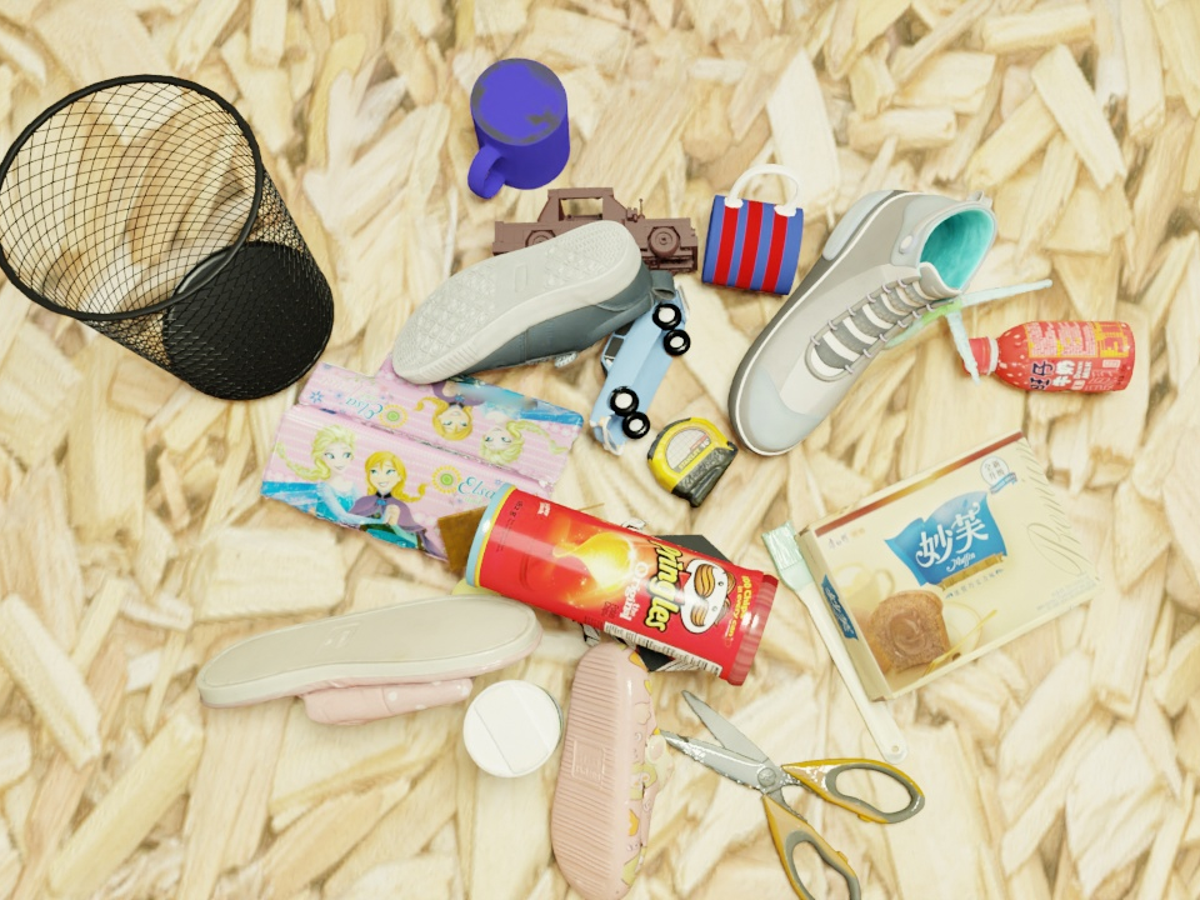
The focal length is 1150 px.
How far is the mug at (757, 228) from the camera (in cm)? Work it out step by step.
Edges: (767, 163), (767, 294)
Actual size across the view ≈ 11.1 cm
Size in pixels = 294 − 163 = 131 px
Depth = focal length × actual size / size in pixels = 1150 × 11.1 / 131 = 97.4 cm
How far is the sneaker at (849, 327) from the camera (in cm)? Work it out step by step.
Edges: (734, 432), (986, 198)
Actual size across the view ≈ 27.3 cm
Size in pixels = √((986 − 734)² + (432 − 198)²) = 344 px
Depth = focal length × actual size / size in pixels = 1150 × 27.3 / 344 = 91.3 cm
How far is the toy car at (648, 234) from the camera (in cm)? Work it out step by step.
Edges: (496, 222), (699, 243)
Actual size across the view ≈ 17.4 cm
Size in pixels = √((699 − 496)² + (243 − 222)²) = 204 px
Depth = focal length × actual size / size in pixels = 1150 × 17.4 / 204 = 98.1 cm
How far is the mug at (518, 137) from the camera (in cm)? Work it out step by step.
Edges: (520, 58), (520, 189)
Actual size across the view ≈ 11.2 cm
Size in pixels = 189 − 58 = 131 px
Depth = focal length × actual size / size in pixels = 1150 × 11.2 / 131 = 98.3 cm
